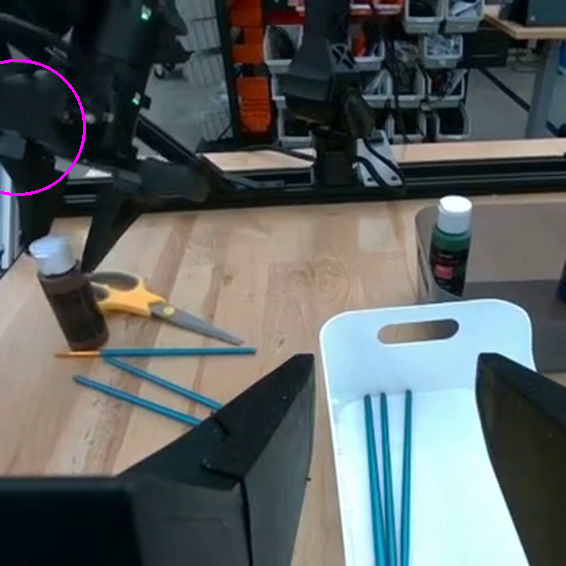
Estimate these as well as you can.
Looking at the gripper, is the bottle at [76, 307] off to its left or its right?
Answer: left
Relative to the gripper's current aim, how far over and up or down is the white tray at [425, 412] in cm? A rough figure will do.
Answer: 5 cm right, then 16 cm down
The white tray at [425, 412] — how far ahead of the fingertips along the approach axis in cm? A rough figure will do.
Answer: 22 cm
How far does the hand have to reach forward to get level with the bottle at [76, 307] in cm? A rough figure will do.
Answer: 28 cm
